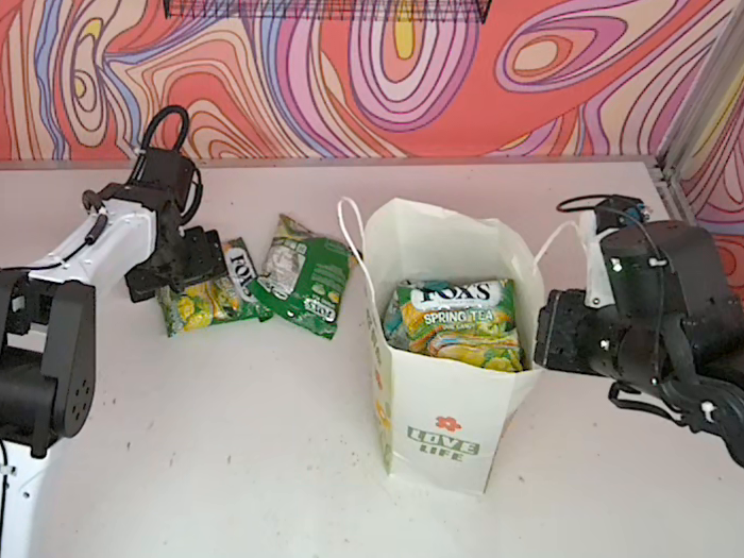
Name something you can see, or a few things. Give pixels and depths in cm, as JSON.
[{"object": "crumpled green candy bag", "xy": [304, 281], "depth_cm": 104.5}]
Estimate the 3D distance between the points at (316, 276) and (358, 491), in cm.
28.8
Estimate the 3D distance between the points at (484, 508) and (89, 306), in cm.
53.6
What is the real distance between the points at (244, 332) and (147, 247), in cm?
28.5
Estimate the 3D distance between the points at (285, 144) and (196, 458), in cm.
54.9
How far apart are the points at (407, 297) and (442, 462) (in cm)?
17.8
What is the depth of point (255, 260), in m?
1.112
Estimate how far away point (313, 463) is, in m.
0.918
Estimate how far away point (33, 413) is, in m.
0.606
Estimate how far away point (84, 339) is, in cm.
62.6
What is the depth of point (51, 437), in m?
0.620
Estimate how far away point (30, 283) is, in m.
0.640
